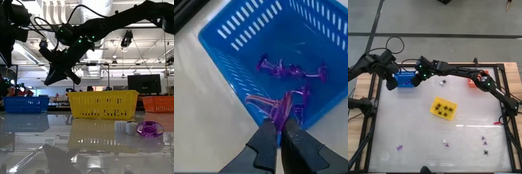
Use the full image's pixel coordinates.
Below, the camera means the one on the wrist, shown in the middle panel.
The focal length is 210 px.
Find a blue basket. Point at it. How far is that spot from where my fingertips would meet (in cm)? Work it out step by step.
Where the fingertips would meet: at (282, 131), depth ≈ 10.9 cm
Blue basket: at (252, 19), depth ≈ 23.7 cm
Ahead = object depth - fingertip depth = 23.7 - 10.9 = 12.8 cm
Right of the fingertips ≈ -2.2 cm
Down from the fingertips ≈ -10.5 cm
Total distance = √(ahead² + right² + down²) = √(12.8² + (-2.2)² + (-10.5)²) = 16.7 cm
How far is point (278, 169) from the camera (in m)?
0.207
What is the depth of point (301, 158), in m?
0.071
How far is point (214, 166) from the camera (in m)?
0.237
